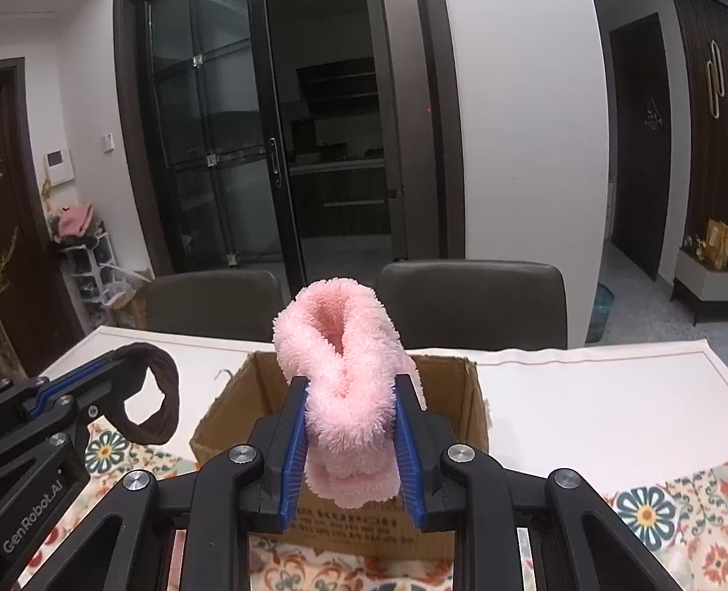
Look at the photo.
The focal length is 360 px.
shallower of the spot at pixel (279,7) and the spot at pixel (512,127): the spot at pixel (512,127)
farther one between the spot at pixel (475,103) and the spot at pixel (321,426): the spot at pixel (475,103)
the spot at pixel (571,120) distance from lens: 103.3 cm
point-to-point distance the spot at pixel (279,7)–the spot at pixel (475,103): 261.6 cm
